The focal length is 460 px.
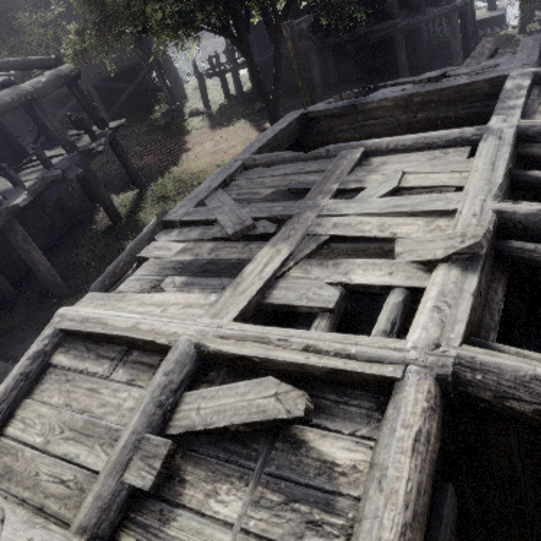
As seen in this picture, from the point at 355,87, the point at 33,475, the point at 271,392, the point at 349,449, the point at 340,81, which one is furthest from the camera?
the point at 340,81

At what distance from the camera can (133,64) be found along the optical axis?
93.9ft

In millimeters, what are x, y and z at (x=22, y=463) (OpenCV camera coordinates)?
(-2398, 1872, 4598)

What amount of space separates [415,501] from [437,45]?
27.9 meters

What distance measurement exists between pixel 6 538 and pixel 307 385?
2.52 metres

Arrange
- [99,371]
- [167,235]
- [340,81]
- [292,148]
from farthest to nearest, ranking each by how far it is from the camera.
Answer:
[340,81] → [292,148] → [167,235] → [99,371]

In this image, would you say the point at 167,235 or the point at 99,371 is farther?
the point at 167,235

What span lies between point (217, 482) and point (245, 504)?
0.32 meters

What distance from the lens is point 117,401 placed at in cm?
467

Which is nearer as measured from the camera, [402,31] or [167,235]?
[167,235]

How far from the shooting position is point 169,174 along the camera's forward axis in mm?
19933

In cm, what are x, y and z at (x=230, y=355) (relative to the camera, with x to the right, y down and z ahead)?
(-35, 76, 420)

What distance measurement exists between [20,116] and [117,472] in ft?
101

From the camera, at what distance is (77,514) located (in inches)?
153

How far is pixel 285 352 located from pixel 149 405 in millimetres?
1317

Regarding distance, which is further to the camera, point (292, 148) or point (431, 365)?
point (292, 148)

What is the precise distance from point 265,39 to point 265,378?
26112 millimetres

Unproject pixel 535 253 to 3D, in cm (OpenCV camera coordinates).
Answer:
(262, -16, 446)

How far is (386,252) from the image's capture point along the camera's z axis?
496 cm

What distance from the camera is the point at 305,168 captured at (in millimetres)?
7610

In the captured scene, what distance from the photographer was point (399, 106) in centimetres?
912

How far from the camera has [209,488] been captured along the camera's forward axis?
3.60 m

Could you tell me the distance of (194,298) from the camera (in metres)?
5.25
